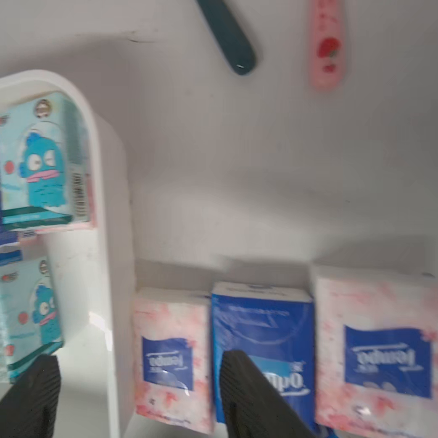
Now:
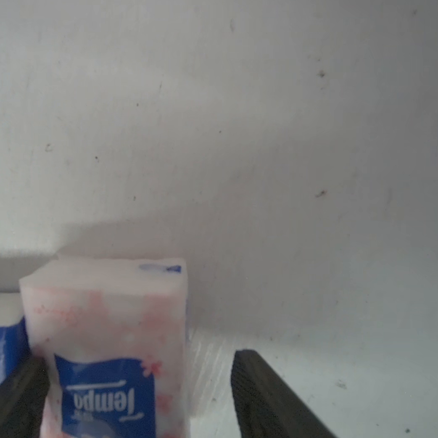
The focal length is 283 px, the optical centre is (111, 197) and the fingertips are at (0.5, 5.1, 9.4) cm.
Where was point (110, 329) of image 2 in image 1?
[396, 307]
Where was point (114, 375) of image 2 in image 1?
[397, 339]
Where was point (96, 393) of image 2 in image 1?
[380, 351]
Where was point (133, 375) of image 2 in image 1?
[413, 340]
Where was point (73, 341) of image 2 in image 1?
[363, 316]
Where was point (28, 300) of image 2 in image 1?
[325, 287]
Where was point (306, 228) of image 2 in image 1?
out of view
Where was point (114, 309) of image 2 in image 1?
[400, 294]
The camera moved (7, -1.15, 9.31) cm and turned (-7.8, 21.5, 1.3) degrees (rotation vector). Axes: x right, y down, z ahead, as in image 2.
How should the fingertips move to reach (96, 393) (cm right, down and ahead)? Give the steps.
In image 1: (380, 351)
Lens distortion: small
Without the rotation = (380, 351) rotated by (7.8, -21.5, -1.3) degrees = (220, 274)
Shift in x = 220 - 96 = 124 px
Pixels from centre = 220 - 111 = 109 px
Depth = (focal length * move right - pixels from centre * move ahead) / shift = (283 * 7 - 109 * 9.31) / 124 = (1981 - 1014.79) / 124 = 966.21 / 124 = 7.8 cm
Right of the camera ~ -0.4 cm
Down from the camera ~ 5.0 cm
Offset = (right, down, depth) - fingertips = (-0.4, 5.0, 7.8) - (0.5, 5.1, 9.4) = (-0.9, -0.1, -1.6) cm
Between the fingers? yes
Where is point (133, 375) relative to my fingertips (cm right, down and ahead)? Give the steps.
In image 1: (413, 340)
Lens distortion: small
Without the rotation = (413, 340) rotated by (7.8, -21.5, -1.3) degrees = (239, 263)
Shift in y = 263 - 375 = -112 px
Pixels from centre = 263 - 197 = 66 px
Depth = (focal length * move down - pixels from centre * move ahead) / shift = (283 * (-1.15) - 66 * 9.31) / (-112) = (-325.45 - 614.46) / (-112) = -939.91 / (-112) = 8.4 cm
Right of the camera ~ 0.6 cm
Down from the camera ~ 4.9 cm
Offset = (right, down, depth) - fingertips = (0.6, 4.9, 8.4) - (0.5, 5.1, 9.4) = (0.1, -0.2, -1.0) cm
Between the fingers? yes
